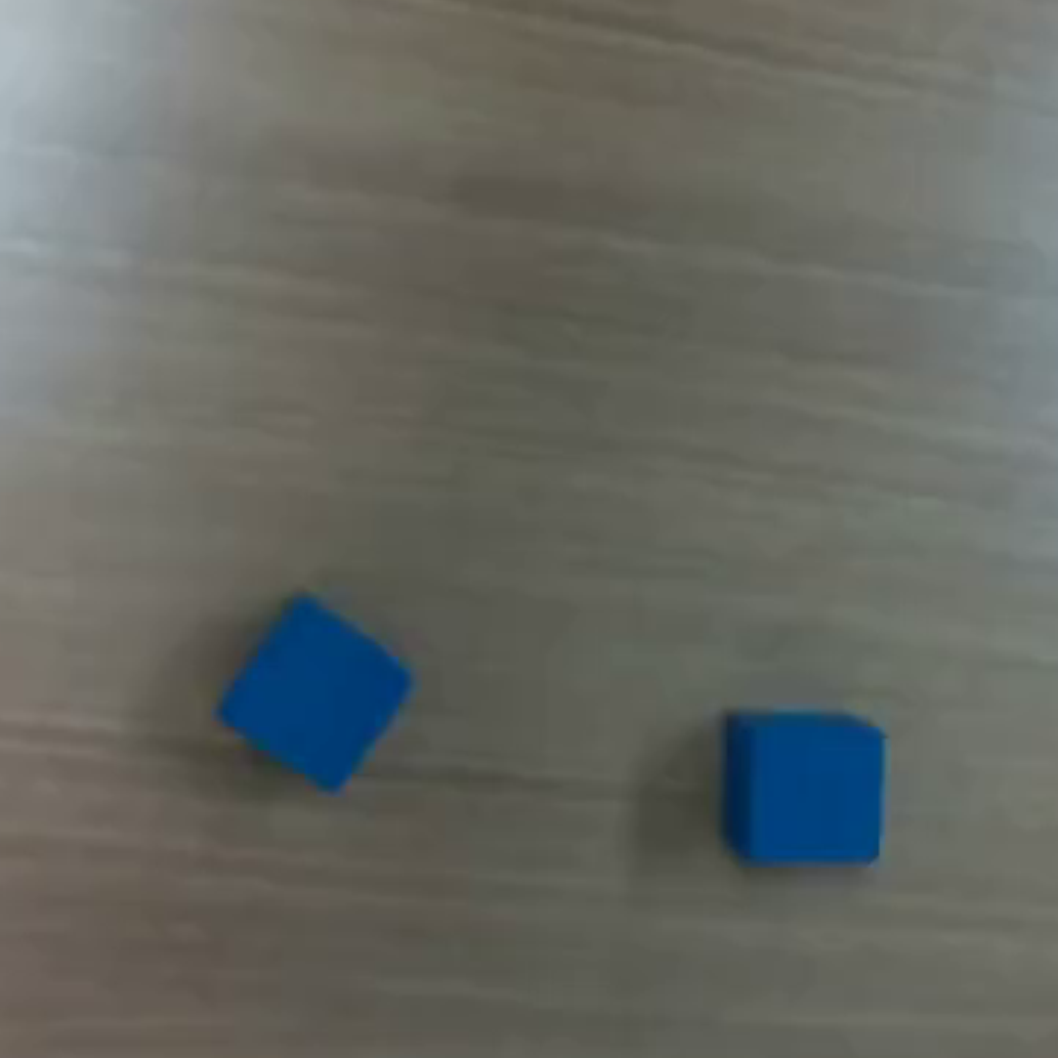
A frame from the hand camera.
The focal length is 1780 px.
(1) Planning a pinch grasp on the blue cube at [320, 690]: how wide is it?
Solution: About 2.5 centimetres, judging by the image.
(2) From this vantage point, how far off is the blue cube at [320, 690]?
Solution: Around 31.2 centimetres.
